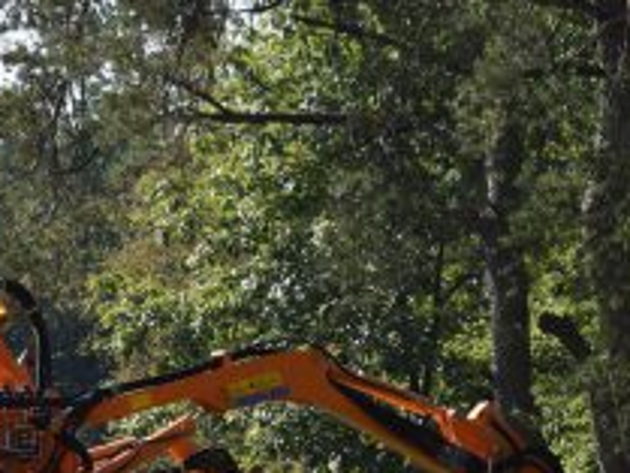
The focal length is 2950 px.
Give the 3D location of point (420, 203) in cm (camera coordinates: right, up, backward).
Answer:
(104, 33, -2903)

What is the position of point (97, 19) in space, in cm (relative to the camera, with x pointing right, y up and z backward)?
(-214, 214, -2919)

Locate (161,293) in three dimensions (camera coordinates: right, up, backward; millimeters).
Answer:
(-2629, -980, -50426)

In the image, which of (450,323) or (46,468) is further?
(450,323)

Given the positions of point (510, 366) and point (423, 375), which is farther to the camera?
point (423, 375)

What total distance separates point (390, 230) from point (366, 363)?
15.6 meters

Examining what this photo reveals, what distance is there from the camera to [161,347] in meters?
49.7

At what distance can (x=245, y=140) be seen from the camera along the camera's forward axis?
148ft

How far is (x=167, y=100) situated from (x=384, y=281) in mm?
2933

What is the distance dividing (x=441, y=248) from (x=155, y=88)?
3352mm

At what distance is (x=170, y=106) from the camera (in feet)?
99.0

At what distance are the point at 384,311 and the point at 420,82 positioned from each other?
1627 cm

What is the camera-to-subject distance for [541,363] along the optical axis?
150 ft

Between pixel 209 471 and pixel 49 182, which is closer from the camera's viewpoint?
pixel 209 471

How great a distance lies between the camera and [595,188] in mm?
28399

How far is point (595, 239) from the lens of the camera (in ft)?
93.6

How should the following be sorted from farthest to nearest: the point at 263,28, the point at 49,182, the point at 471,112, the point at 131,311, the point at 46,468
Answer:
the point at 131,311 > the point at 263,28 > the point at 49,182 > the point at 471,112 > the point at 46,468

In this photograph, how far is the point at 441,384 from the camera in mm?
45840

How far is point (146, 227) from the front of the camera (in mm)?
51123

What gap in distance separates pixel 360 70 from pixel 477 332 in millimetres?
17883

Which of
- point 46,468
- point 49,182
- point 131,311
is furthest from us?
point 131,311

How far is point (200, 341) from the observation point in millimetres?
48206

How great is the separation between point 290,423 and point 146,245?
7893 mm
